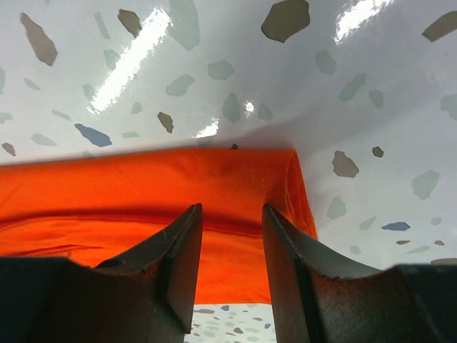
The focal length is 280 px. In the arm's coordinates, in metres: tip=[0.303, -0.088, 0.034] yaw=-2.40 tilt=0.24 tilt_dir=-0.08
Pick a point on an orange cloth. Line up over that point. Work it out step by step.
Orange cloth: pixel (88, 209)
Going straight down, the gripper lands at: (237, 183)
Offset right in the picture: about -0.111 m
Offset up in the picture: about -0.041 m
Picture right, in the arm's axes = (cos(yaw), sin(yaw)) = (cos(-2.40), sin(-2.40)) = (-0.737, -0.675)
Picture up, in the arm's axes = (-sin(yaw), cos(yaw)) = (0.675, -0.737)
Move = offset right * picture right + offset up * picture up = -0.111 * (-0.737, -0.675) + (-0.041) * (0.675, -0.737) = (0.054, 0.105) m
Goal = tip + move = (0.303, -0.088) + (0.054, 0.105) = (0.357, 0.017) m
Length of the move = sqrt(0.054^2 + 0.105^2) = 0.118 m
Lined up already (within 0.02 m)? 0.118 >= 0.02, so no
